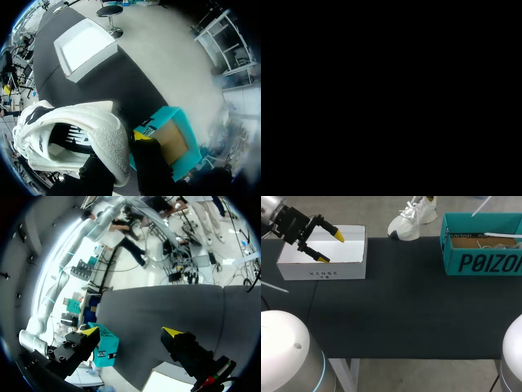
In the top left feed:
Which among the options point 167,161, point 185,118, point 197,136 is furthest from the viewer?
point 197,136

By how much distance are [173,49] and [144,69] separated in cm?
78.7

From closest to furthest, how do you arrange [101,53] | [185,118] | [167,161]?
[185,118]
[101,53]
[167,161]

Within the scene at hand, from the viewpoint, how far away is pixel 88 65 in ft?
1.21

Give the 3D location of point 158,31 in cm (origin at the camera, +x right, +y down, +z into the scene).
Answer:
(64.1, -140.9, 131.1)

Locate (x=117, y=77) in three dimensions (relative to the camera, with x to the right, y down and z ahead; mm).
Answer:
(-51, -109, 426)

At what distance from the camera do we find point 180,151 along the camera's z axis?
40.8 cm

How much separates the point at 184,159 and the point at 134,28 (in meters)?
2.03

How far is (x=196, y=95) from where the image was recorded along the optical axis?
48.37 inches

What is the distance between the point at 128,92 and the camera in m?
0.42

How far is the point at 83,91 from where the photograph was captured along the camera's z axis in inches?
16.29

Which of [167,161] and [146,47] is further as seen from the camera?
[146,47]

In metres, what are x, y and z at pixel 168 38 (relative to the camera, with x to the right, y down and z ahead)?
(0.830, -1.240, 1.304)

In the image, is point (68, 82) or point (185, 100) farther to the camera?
point (185, 100)

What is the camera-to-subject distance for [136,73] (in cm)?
43.0

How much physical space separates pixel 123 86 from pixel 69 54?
17.03 inches

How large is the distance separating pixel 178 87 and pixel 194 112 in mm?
592

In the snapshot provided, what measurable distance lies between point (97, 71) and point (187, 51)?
1892 millimetres

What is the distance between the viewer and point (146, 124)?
34.9 cm

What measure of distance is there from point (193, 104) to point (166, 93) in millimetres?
629

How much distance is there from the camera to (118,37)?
49.01 inches

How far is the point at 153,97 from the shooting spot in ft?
1.40
